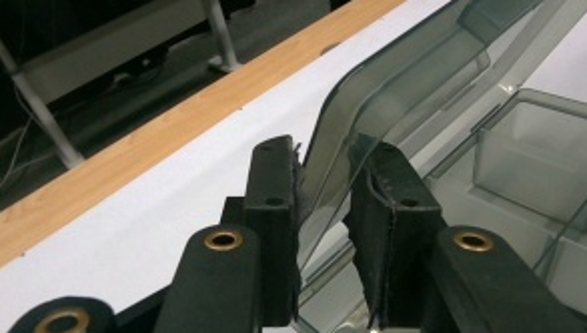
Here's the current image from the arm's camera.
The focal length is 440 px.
> Between pixel (473, 143) and pixel (133, 33), how much farther out is the latter?
[a] 480.1 cm [b] 259.7 cm [c] 140.5 cm [d] 76.0 cm
c
> Which one is less deep in the scene, pixel (483, 239) or pixel (7, 249)?
[a] pixel (483, 239) [b] pixel (7, 249)
a
> What's the distance to pixel (285, 25) from the camera position?
[a] 223.2 cm [b] 419.3 cm [c] 787.8 cm [d] 118.8 cm
a
> When you look at this photo, can you tell me which of the two, pixel (479, 277) or pixel (197, 65), is positioned farther away from the camera that took it?
[a] pixel (197, 65) [b] pixel (479, 277)
a
> Could you tell me how far apart pixel (473, 143) and pixel (479, 277) really are?
[a] 34.4 cm [b] 19.3 cm
b
> I'd like to know the distance between pixel (483, 239) and pixel (285, 25).
[a] 152.8 cm [b] 102.6 cm [c] 227.6 cm [d] 68.9 cm
c
